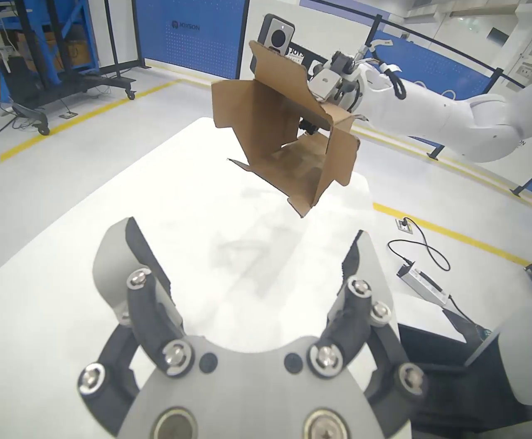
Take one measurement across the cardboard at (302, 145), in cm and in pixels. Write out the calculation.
Physical span ≈ 12.5 cm
Edges: (229, 79), (346, 184)
Span in the image = √((346 − 229)² + (184 − 79)²) = 157 px
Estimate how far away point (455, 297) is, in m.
1.159
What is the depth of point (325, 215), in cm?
47.3
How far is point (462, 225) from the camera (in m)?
1.726
